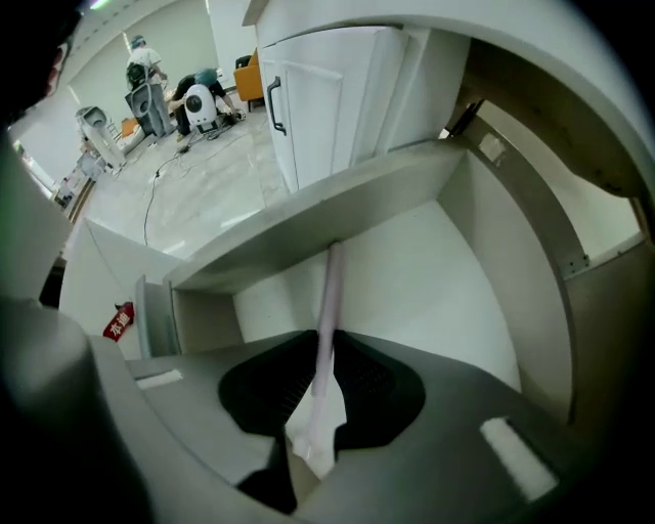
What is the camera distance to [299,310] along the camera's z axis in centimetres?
12.6

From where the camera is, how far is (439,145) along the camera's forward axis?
7.8 cm

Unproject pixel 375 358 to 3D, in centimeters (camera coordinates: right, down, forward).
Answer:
(2.3, 4.9, 6.7)

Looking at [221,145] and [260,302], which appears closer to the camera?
[260,302]

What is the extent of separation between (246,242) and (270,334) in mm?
89

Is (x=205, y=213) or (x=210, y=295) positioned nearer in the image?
(x=210, y=295)

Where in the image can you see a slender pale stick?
(328, 308)

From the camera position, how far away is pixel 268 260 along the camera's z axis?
108 mm

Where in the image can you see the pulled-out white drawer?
[450, 267]

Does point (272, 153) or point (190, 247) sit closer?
point (190, 247)

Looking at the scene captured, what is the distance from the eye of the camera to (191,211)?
72.2 cm

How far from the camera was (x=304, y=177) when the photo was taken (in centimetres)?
29.3

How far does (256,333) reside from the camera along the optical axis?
4.99 inches

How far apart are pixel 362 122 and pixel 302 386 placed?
17.8cm

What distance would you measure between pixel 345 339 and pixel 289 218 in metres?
0.081

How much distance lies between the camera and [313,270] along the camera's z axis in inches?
5.16

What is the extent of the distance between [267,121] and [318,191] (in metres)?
1.793

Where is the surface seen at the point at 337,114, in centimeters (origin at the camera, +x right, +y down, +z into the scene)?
(0.7, -10.7, 9.1)

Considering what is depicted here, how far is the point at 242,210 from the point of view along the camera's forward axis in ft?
2.368
